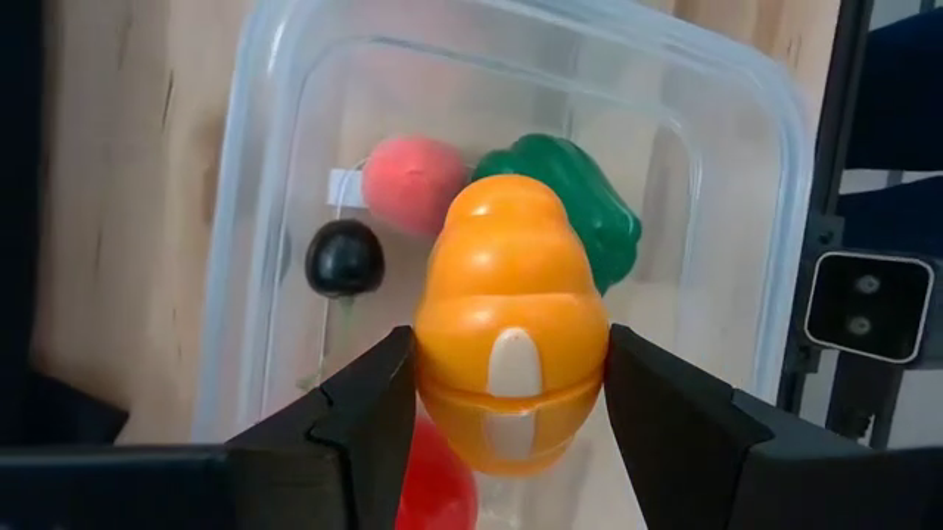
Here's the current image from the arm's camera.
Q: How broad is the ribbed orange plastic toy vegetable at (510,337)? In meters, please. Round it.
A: around 0.04 m
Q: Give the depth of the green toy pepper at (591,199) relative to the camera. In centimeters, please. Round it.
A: around 13 cm
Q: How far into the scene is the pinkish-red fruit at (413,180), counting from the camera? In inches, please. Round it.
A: around 6 in
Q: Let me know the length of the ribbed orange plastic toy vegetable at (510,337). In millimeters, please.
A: around 64 mm
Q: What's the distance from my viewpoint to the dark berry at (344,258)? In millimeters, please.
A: around 144 mm
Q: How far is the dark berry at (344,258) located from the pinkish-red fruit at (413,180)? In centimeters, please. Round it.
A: around 3 cm
